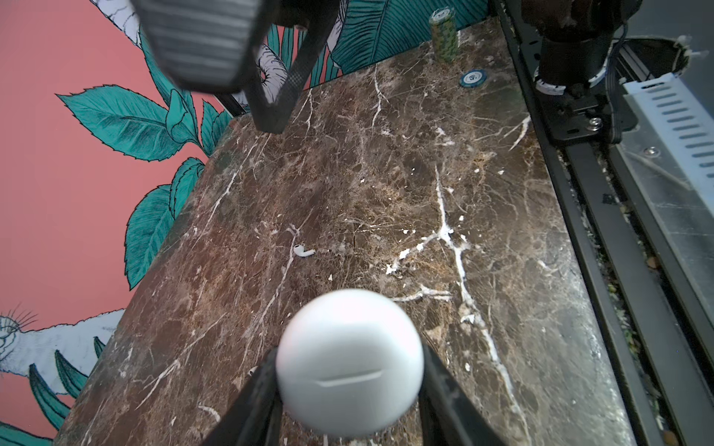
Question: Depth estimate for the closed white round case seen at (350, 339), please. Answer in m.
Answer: It's 0.073 metres away.

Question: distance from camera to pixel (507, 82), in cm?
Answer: Close to 36.9 centimetres.

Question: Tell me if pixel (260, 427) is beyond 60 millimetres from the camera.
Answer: Yes

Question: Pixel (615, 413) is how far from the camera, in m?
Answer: About 0.175 metres.

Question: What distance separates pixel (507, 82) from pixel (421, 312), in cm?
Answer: Looks like 33.7 centimetres.

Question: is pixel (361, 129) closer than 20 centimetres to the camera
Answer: No

